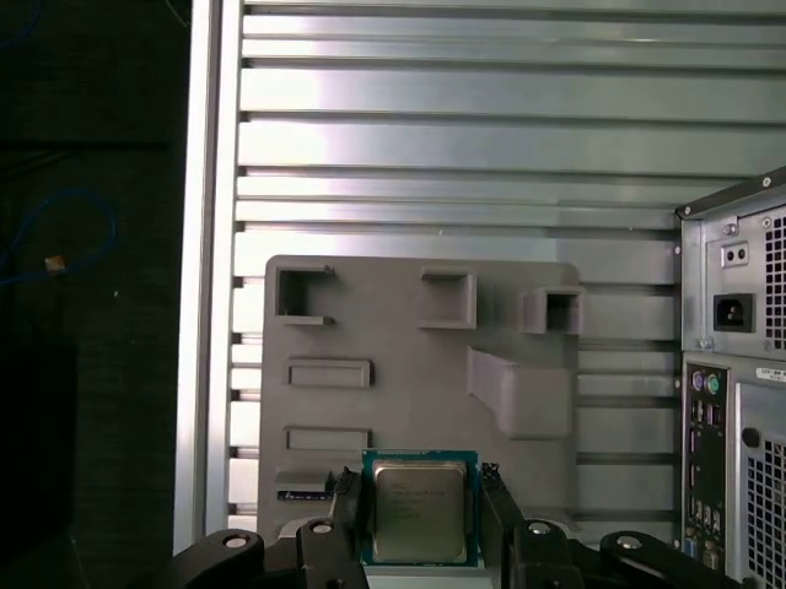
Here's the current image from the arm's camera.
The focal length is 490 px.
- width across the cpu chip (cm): 2.9
